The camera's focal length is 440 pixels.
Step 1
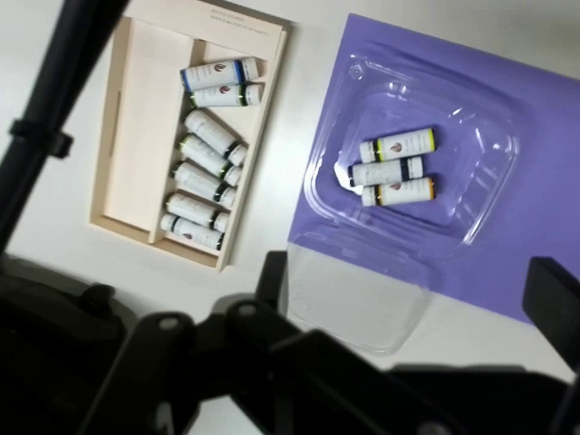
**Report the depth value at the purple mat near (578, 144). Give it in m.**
0.433 metres

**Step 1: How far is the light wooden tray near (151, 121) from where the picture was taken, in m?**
0.533 metres

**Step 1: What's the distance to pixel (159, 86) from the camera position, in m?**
0.518 metres

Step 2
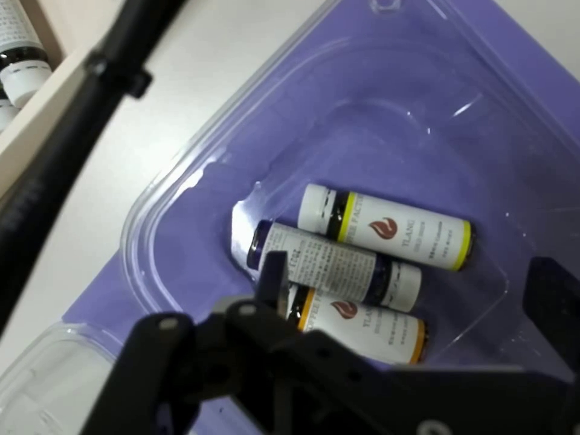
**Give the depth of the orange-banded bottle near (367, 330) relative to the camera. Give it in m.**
0.197 metres

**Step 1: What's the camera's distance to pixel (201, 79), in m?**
0.473 metres

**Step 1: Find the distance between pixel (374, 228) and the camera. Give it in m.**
0.506 metres

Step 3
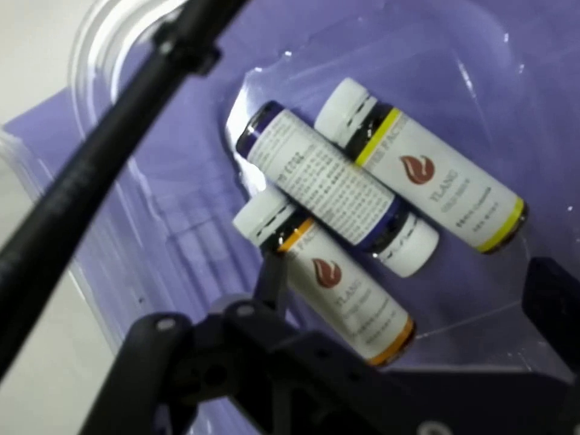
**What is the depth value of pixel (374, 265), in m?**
0.177 metres

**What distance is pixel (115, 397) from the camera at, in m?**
0.087 metres

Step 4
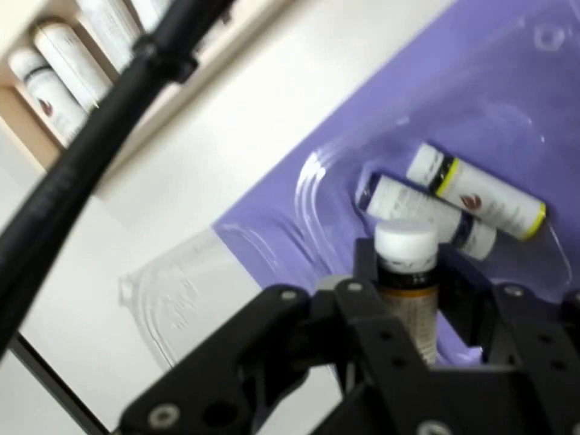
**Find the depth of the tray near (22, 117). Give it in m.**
0.316 metres

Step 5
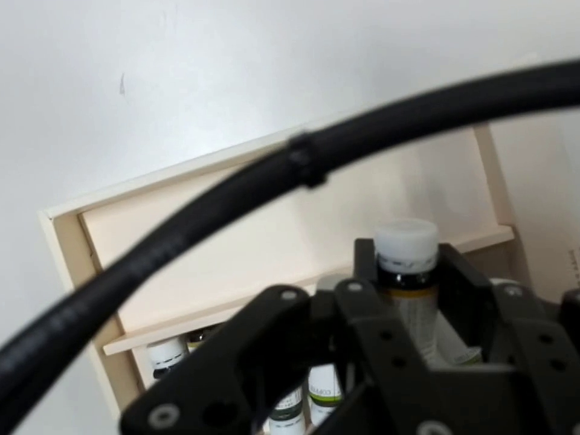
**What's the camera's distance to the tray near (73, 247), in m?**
0.277 metres

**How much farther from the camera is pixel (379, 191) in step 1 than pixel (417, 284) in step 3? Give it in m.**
0.296 metres

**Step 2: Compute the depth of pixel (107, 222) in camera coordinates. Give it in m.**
0.234 metres

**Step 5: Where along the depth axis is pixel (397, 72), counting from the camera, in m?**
0.260 metres

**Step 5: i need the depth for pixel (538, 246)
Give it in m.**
0.235 metres

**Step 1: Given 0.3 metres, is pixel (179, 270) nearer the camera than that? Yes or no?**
no

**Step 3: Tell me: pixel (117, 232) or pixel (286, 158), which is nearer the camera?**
pixel (286, 158)

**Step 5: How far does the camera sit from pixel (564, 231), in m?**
0.232 metres

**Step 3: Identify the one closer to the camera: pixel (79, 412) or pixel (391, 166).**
pixel (391, 166)

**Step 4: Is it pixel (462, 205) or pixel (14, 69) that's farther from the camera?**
pixel (14, 69)

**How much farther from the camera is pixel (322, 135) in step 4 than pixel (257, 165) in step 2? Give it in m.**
0.055 metres

